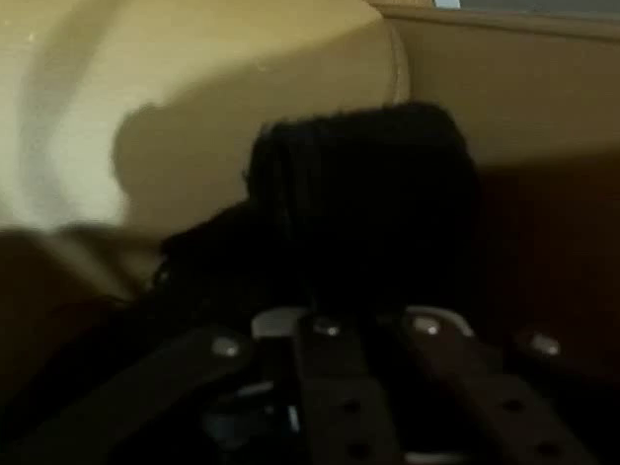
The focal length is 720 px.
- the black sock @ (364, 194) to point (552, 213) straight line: 57 millimetres
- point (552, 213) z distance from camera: 180 millimetres
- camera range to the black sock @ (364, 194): 147 millimetres
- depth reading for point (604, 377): 119 millimetres
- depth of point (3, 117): 178 millimetres
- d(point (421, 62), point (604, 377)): 151 millimetres
